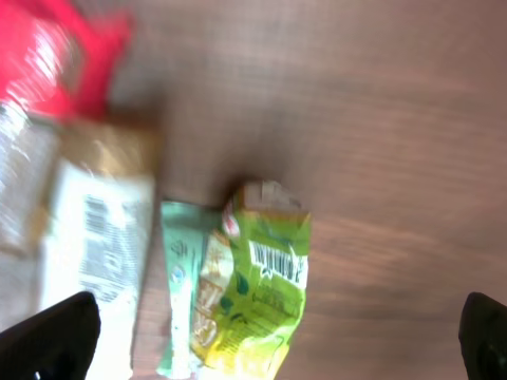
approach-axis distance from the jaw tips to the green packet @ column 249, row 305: 81 mm.
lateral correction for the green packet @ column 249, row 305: Left.
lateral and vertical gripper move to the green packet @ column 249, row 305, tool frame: 14 mm left; 78 mm down.
